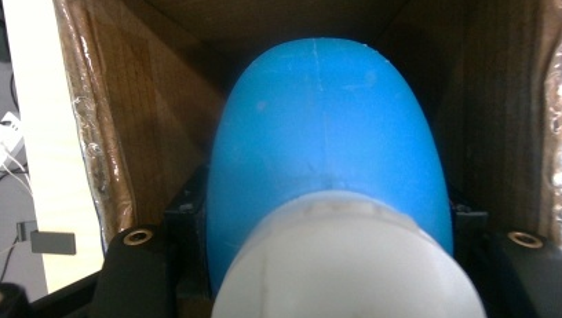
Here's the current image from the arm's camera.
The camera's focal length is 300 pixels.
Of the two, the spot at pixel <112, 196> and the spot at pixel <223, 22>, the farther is the spot at pixel <223, 22>.
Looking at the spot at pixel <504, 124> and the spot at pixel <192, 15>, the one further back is the spot at pixel <192, 15>.
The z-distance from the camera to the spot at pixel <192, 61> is 4.7 inches.
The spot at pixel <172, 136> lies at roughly 3.9 inches from the camera.
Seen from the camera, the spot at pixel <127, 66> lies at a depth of 3.1 inches.
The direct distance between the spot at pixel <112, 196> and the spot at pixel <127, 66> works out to 1.4 inches.
